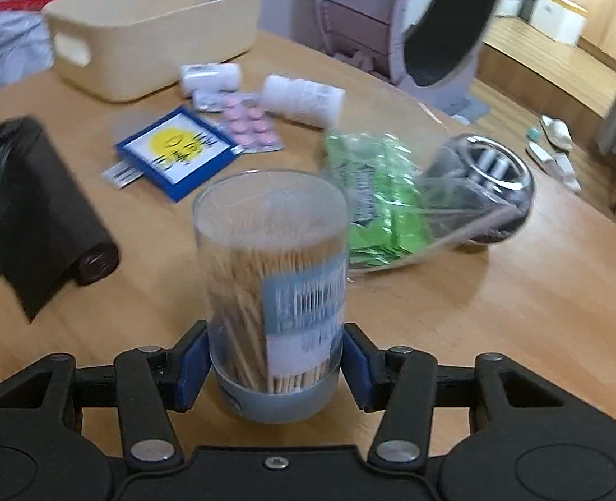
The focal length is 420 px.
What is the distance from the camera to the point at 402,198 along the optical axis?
0.748 feet

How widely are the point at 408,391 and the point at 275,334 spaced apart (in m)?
0.040

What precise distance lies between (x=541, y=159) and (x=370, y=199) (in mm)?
1432

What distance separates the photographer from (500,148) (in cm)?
23.7

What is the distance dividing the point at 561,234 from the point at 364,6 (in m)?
0.914

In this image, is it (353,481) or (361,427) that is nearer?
(353,481)

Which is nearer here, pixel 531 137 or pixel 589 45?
pixel 531 137

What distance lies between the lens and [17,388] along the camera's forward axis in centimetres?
6.9

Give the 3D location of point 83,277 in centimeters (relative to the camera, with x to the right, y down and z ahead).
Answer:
(-10.9, 1.4, 18.5)

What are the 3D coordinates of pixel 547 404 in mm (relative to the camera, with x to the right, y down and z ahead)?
(48, 31, 70)

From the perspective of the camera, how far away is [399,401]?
0.076 meters

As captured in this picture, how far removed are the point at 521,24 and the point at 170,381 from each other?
318.8 centimetres

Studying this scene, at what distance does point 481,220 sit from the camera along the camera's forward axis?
191 millimetres

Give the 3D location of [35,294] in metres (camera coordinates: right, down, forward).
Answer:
(-0.130, 0.023, 0.170)

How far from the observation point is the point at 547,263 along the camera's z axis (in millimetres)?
265

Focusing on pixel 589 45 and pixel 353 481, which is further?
pixel 589 45

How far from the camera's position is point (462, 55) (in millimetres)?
1400

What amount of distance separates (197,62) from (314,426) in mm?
306

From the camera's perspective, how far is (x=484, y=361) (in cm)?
8.9

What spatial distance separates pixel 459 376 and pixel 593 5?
3502 mm

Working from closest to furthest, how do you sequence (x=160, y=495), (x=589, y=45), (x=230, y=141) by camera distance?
(x=160, y=495) → (x=230, y=141) → (x=589, y=45)

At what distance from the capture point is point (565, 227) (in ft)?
0.975

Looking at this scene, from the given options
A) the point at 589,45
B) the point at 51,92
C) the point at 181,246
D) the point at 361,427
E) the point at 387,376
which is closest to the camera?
the point at 387,376
